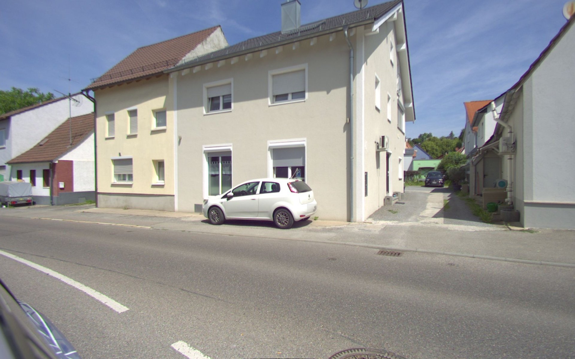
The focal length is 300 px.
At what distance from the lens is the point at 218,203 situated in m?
9.79

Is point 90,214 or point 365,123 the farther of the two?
point 90,214

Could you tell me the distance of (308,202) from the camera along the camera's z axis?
907 cm

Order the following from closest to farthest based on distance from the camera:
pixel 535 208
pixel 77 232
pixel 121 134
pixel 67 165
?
pixel 535 208, pixel 77 232, pixel 121 134, pixel 67 165

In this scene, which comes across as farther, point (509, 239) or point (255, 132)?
point (255, 132)

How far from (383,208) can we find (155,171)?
10.6 m

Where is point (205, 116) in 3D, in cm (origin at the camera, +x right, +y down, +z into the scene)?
(-330, -256, 1268)

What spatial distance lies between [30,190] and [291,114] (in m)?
18.7

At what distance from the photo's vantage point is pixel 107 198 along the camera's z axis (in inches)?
635

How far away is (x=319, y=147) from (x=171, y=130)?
7.28m

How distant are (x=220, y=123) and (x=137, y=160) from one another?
5421 mm

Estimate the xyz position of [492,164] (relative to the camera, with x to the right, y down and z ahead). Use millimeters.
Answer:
(11204, -727, 15952)

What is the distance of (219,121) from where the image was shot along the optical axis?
12.3 m

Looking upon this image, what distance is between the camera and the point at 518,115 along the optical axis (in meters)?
9.54

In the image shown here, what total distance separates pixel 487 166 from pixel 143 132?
58.9 feet

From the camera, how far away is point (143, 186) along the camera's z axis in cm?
1457

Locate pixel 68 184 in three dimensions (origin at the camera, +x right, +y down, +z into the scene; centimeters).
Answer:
(-1379, 39, 1922)

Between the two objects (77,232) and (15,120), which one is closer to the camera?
(77,232)

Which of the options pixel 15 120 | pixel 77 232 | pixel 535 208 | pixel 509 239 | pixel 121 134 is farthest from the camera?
pixel 15 120

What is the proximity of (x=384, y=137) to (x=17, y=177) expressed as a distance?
25012 millimetres

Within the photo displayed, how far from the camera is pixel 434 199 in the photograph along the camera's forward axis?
15560 mm

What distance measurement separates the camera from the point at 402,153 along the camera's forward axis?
61.4ft

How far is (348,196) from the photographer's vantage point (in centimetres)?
977
